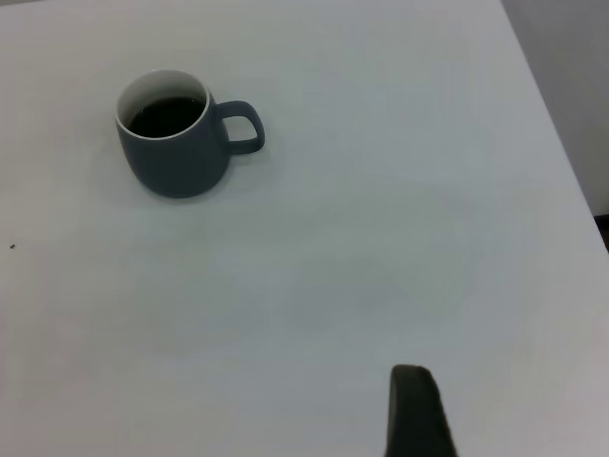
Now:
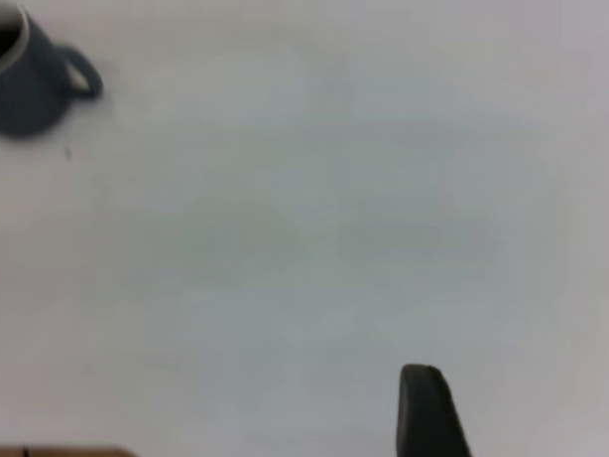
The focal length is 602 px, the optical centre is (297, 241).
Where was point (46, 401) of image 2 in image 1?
out of view
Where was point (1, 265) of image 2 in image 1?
out of view
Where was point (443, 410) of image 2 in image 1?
on the gripper
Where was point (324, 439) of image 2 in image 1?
out of view
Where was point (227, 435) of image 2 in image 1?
out of view
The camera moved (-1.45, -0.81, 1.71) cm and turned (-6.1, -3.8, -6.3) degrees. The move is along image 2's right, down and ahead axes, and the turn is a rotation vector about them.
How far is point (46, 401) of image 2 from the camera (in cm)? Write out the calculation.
Same point in image 1: out of view, so can't triangulate
Depth by eye ≈ 43.8 cm
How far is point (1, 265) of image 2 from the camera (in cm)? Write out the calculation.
Same point in image 1: out of view, so can't triangulate
Depth by eye ≈ 47.4 cm
